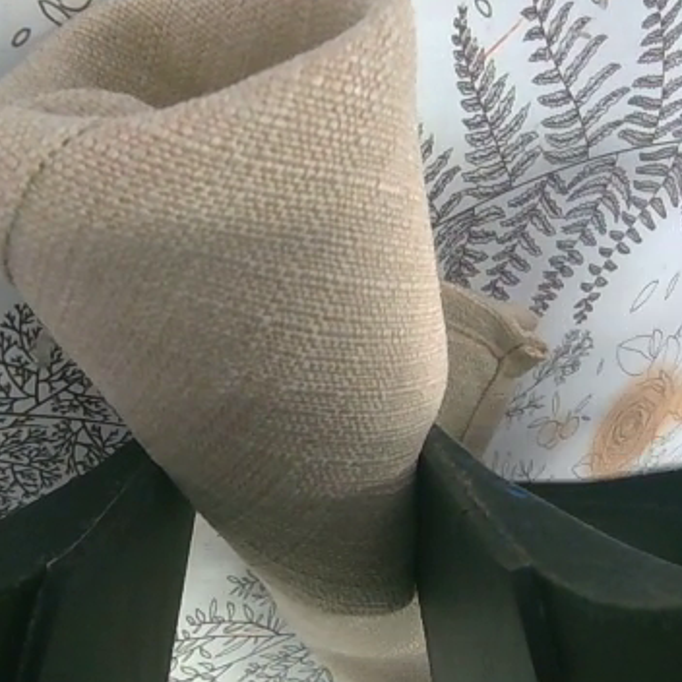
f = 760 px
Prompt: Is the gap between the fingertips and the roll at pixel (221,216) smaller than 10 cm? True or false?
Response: true

